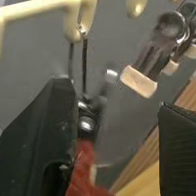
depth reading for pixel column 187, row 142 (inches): 3.2
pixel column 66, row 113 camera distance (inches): 3.2
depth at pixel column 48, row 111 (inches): 3.1
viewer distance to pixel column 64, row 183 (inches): 2.7
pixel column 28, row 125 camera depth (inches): 3.0
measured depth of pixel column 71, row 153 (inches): 2.8
